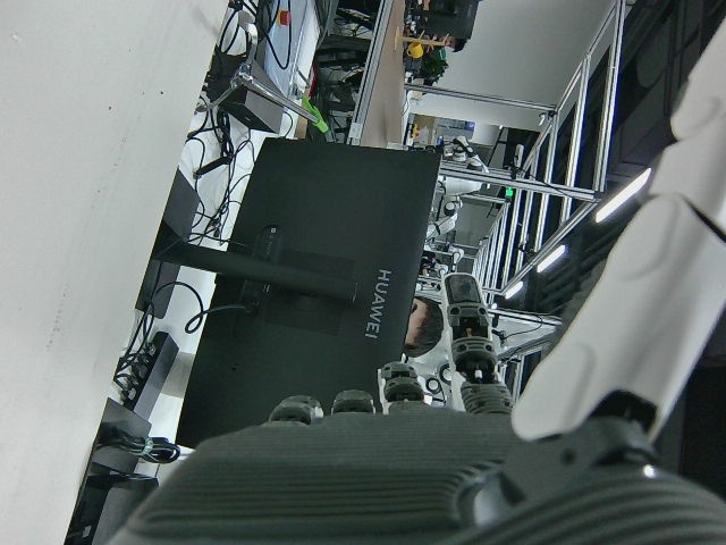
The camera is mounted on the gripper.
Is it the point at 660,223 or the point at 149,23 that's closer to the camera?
The point at 660,223
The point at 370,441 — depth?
About 4.4 inches
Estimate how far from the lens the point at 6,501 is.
About 19.5 inches
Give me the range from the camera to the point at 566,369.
About 4.1 inches
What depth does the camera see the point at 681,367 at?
About 3.9 inches
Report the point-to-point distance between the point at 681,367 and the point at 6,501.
About 23.4 inches
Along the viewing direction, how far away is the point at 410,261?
About 31.9 inches
